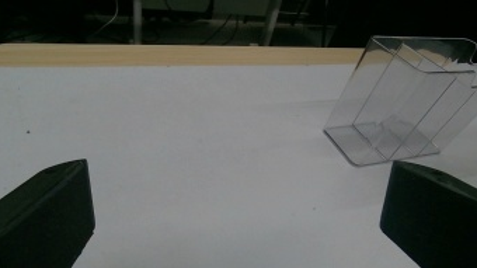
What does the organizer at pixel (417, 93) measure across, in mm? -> approximately 159 mm
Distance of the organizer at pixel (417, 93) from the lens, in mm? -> approximately 236 mm
